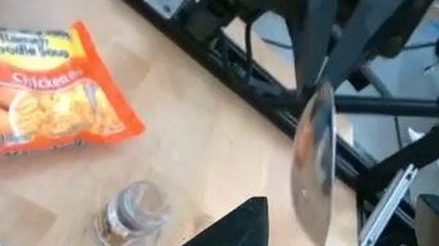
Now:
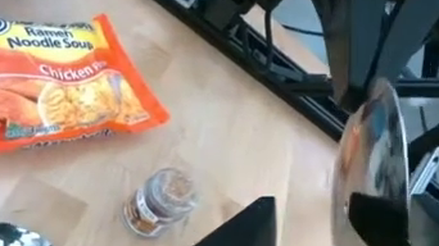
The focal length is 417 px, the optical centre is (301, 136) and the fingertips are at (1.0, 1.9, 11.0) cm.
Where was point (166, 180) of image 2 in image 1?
[139, 192]
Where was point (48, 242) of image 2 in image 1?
out of view
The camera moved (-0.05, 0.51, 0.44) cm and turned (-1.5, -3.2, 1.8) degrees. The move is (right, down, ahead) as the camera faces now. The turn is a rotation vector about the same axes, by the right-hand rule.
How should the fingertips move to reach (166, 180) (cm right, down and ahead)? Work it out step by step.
In image 1: (139, 192)
Lens distortion: small
Without the rotation = (139, 192) rotated by (1.5, 3.2, -1.8) degrees = (167, 185)
Shift in y = 185 - 180 = 5 px, too small to triangulate
Depth ≈ 31.4 cm
Right of the camera = (x - centre x) · depth / focal length = (166 - 301) · 31.4 / 417 = -10.2 cm
Down from the camera = (y - centre y) · depth / focal length = (180 - 136) · 31.4 / 417 = 3.3 cm
Offset = (right, down, depth) - fingertips = (-10.2, 3.3, 31.4) - (1.0, 1.9, 11.0) = (-11.2, 1.4, 20.4) cm
Would the fingertips close on that exact spot? no
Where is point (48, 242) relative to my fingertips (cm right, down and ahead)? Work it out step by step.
In image 1: out of view, so can't triangulate
Depth ≈ 28.0 cm
Right of the camera ≈ -17.2 cm
Down from the camera ≈ 7.2 cm
Offset = (right, down, depth) - fingertips = (-17.2, 7.2, 28.0) - (1.0, 1.9, 11.0) = (-18.2, 5.3, 17.0) cm
Would the fingertips close on that exact spot? no
